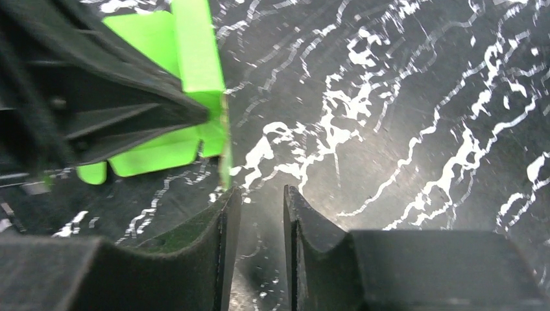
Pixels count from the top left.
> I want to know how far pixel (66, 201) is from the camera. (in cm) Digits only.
23.1
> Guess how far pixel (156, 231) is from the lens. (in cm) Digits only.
22.5
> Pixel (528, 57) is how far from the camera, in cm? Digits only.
27.0
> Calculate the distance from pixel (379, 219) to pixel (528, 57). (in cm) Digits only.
22.2
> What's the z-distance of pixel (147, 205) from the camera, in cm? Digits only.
23.1
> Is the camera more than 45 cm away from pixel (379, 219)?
No.
